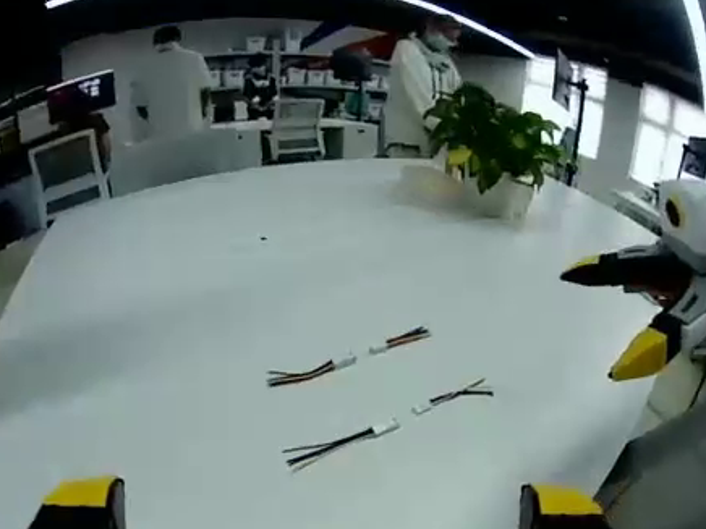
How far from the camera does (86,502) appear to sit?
55 mm

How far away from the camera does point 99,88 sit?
2.265 metres

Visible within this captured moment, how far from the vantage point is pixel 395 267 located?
52.9 cm

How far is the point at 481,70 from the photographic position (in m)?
5.032

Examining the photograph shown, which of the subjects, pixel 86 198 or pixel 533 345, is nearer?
pixel 533 345

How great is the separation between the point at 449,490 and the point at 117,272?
0.565 m

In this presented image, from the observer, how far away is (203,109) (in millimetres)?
2332

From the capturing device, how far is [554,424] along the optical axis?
0.897ft

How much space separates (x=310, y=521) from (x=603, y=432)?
0.313 meters

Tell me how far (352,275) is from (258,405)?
0.255 meters

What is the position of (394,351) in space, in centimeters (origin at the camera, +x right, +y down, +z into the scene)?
(4.5, 9.3, 35.7)

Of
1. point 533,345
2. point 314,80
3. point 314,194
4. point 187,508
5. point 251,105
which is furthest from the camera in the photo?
point 314,80

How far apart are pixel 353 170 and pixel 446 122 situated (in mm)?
412

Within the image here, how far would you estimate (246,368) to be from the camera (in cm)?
31.7

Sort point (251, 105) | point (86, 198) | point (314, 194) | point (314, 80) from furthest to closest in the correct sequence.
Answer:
point (314, 80)
point (251, 105)
point (86, 198)
point (314, 194)

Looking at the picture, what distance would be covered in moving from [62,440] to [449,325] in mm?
450

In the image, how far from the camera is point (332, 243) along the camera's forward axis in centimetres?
58.8

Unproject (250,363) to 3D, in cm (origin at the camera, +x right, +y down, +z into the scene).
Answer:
(-10.4, 9.8, 32.4)

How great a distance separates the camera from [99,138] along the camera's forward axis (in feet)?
5.846

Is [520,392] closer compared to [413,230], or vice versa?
[520,392]

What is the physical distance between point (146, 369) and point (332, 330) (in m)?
0.211

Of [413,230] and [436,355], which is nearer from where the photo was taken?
[436,355]

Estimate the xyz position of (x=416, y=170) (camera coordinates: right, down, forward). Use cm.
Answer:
(17.1, -25.5, 88.7)
